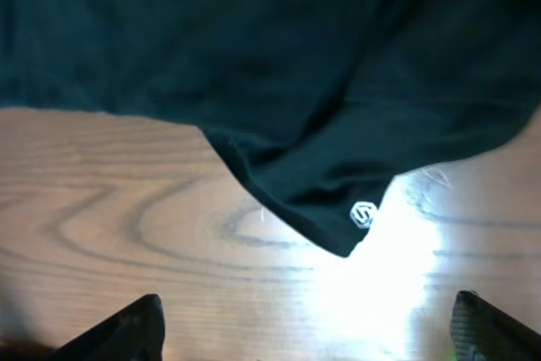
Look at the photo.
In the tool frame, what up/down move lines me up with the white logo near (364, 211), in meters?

0.037 down

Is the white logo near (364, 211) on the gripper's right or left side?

right

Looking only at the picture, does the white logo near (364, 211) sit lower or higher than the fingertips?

higher

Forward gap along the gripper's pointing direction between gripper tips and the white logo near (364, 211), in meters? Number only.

0.131

